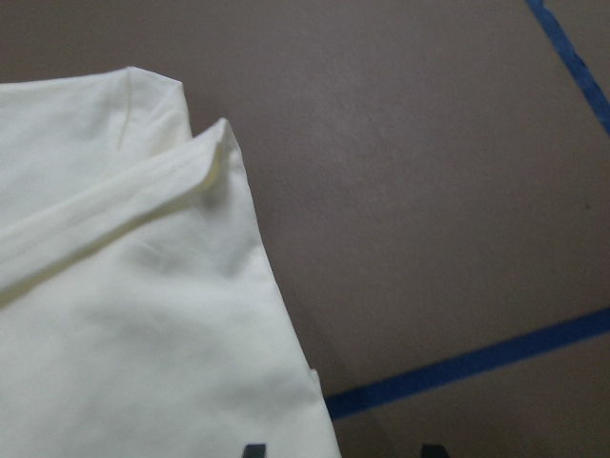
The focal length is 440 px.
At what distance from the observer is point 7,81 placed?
0.885ft

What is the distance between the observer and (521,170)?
0.221m

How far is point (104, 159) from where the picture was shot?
24.2 cm

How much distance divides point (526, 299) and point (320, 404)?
103 mm

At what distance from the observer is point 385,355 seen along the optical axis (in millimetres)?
196

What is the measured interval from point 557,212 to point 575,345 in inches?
2.46

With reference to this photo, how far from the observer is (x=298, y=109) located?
0.245m

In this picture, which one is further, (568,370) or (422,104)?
(422,104)

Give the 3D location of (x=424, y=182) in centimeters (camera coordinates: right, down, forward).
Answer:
(6.0, -2.3, 22.3)

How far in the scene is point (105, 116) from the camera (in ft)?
0.833

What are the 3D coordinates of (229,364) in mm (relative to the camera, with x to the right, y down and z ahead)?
(-34, 59, 192)

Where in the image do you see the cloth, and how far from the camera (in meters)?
(125, 316), 0.202 meters

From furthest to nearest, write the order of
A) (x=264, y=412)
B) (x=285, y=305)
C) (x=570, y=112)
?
1. (x=570, y=112)
2. (x=285, y=305)
3. (x=264, y=412)

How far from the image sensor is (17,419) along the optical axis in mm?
191

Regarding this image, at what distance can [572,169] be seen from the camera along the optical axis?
0.219 m

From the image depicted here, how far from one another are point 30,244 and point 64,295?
3.8 centimetres

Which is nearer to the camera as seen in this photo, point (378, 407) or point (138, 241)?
point (378, 407)

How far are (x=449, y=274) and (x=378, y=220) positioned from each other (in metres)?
0.042
